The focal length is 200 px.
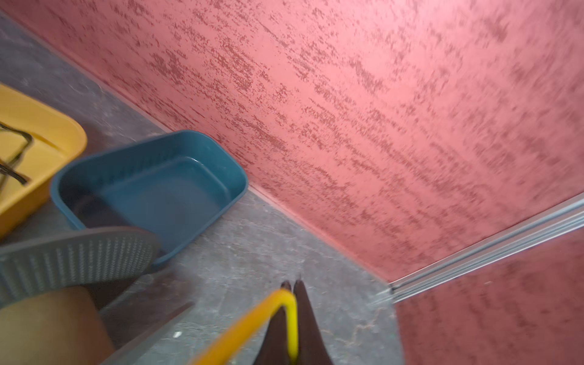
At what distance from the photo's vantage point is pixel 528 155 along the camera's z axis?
359 mm

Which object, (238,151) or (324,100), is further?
(238,151)

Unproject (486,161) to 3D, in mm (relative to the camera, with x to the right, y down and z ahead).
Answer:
(365, -28, 377)

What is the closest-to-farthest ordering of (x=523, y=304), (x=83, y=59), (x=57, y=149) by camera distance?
(x=57, y=149) → (x=523, y=304) → (x=83, y=59)

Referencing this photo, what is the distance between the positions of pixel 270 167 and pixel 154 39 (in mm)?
318

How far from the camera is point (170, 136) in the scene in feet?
1.197

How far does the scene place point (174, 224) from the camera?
1.103 ft

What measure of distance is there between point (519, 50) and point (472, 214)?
0.295 meters

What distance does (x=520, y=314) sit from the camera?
15.09 inches

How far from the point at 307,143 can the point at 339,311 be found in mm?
331

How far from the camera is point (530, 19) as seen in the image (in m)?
0.271

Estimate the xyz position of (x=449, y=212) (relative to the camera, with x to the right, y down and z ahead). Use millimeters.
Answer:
(351, 72, 449)

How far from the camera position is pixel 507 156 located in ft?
1.204

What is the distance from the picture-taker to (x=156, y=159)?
371 mm

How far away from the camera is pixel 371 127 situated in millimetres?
383

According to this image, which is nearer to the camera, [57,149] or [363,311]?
[57,149]

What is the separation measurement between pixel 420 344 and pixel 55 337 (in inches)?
25.73

